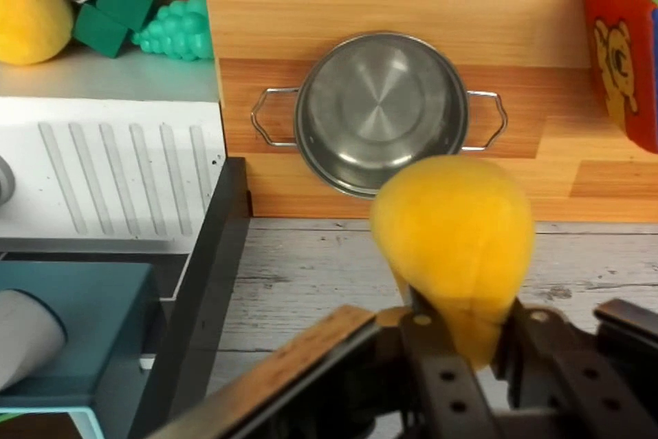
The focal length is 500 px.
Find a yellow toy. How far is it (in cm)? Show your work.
Position in the image: (451, 215)
Edges: (419, 291), (522, 192)
Span in the image = sqrt((522 - 419)^2 + (291 - 192)^2) = 143 px
True span ≈ 4.3 cm
Distance from the camera = focal length * true span / span in the image = 500 * 4.3 / 143 = 15.0 cm
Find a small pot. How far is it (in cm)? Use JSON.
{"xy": [381, 107], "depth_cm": 30.8}
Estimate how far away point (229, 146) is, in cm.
32.6
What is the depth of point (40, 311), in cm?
22.5
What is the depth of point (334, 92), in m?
0.300
